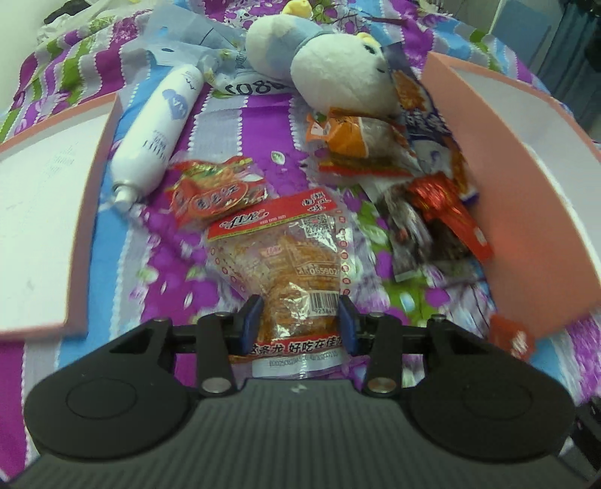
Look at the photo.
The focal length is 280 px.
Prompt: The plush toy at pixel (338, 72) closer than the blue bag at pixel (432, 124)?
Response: No.

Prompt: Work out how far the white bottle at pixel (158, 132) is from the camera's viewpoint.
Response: 0.246m.

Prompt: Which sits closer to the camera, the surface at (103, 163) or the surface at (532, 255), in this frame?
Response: The surface at (532, 255).

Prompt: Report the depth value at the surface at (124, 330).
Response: 0.177m.

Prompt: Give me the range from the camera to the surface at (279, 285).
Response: 0.155m.

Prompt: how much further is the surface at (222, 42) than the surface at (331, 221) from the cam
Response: 0.154m.

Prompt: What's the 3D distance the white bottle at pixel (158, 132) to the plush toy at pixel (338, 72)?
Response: 0.192m.

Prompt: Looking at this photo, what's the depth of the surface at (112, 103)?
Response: 0.320m.

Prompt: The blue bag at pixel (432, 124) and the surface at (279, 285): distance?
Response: 0.188m.

